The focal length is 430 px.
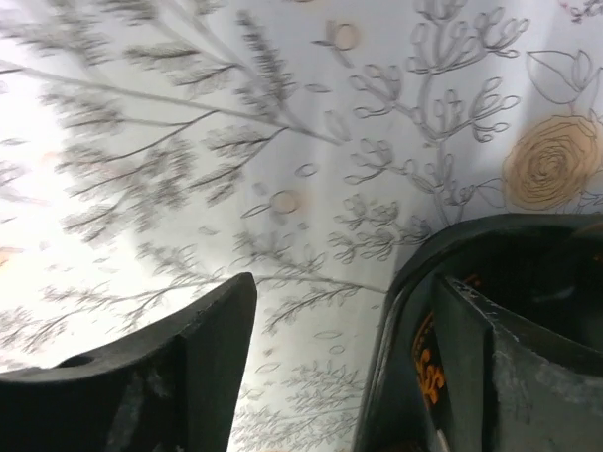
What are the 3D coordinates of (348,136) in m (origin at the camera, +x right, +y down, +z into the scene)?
(0.015, -0.028, 0.132)

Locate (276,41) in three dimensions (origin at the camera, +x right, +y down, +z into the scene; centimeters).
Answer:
(-0.6, -4.9, 11.5)

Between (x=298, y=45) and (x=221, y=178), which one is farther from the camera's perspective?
(x=221, y=178)

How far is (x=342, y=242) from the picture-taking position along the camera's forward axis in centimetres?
15.7

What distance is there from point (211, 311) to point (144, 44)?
0.228 feet

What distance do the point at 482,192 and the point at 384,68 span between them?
0.060m

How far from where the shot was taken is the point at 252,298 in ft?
0.477

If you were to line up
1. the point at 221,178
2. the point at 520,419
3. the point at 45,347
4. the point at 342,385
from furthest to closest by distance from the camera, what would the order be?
the point at 342,385 → the point at 45,347 → the point at 221,178 → the point at 520,419

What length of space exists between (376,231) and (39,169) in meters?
0.106

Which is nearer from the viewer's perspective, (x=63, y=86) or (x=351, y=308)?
(x=63, y=86)

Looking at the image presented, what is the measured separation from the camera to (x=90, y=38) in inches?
4.38

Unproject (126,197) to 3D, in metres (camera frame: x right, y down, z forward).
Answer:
(-0.053, -0.009, 0.138)

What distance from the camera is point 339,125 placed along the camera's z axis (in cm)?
13.0

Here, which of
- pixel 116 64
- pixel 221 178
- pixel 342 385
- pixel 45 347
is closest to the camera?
pixel 116 64

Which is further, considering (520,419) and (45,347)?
(45,347)

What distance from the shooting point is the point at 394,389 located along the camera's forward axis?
0.198 m

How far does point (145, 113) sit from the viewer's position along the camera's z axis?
12.3 cm

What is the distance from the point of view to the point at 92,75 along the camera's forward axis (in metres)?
0.116

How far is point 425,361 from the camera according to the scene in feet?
0.567

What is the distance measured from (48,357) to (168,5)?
139mm

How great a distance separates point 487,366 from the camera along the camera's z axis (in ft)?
0.282

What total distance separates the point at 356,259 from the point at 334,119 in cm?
5.7

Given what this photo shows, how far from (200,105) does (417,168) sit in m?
0.071
